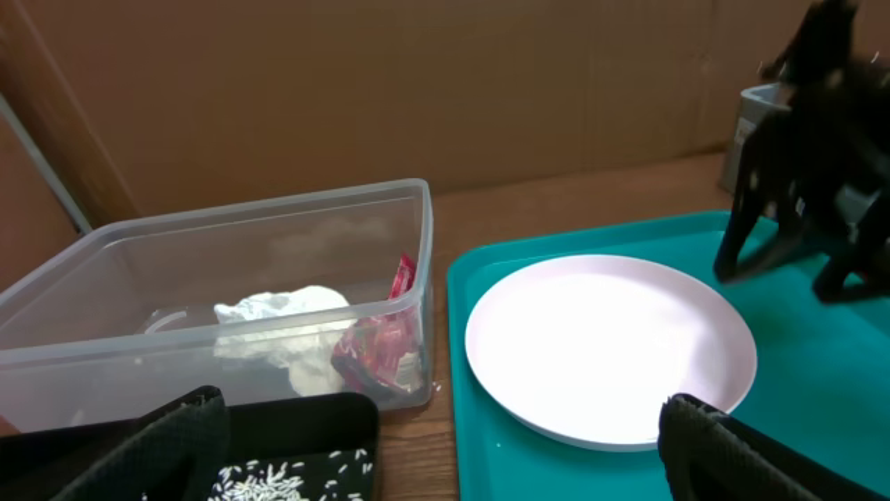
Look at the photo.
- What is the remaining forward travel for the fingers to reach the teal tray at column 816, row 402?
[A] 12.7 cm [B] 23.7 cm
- A
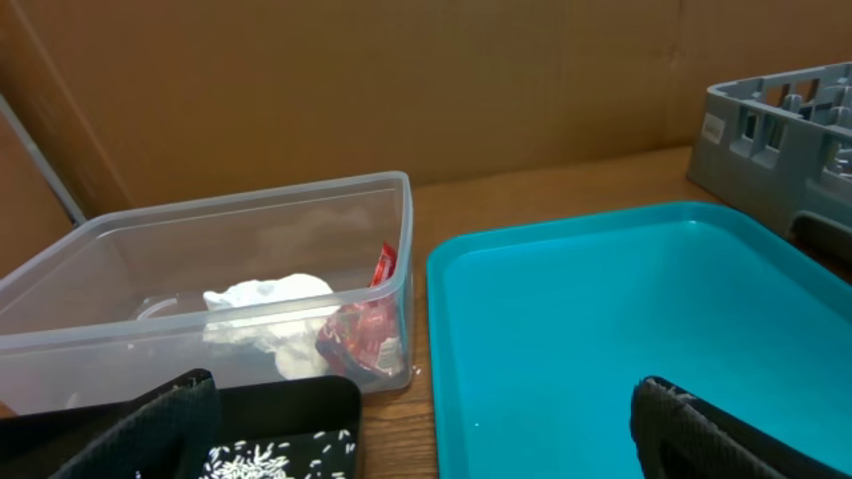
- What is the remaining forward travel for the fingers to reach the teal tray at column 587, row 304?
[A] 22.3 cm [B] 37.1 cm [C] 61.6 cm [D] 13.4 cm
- A
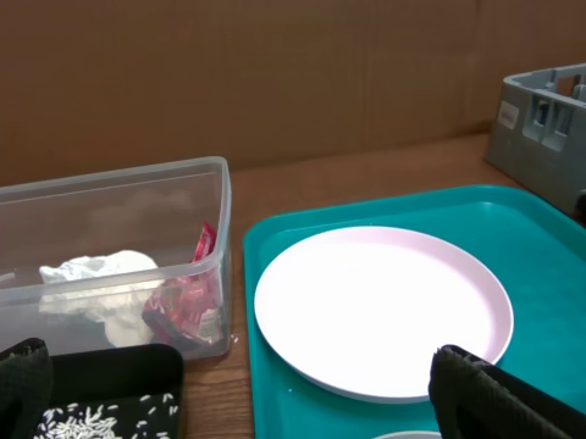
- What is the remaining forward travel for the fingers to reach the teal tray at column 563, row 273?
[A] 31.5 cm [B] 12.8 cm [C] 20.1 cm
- C
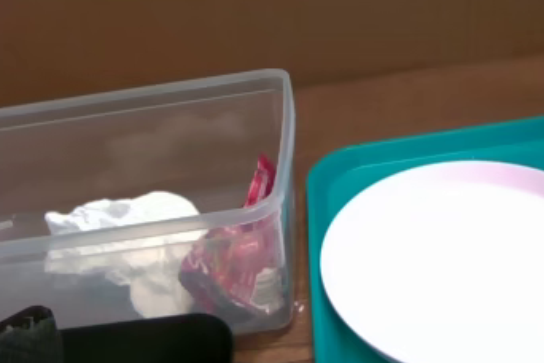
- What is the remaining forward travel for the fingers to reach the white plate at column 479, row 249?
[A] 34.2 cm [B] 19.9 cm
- B
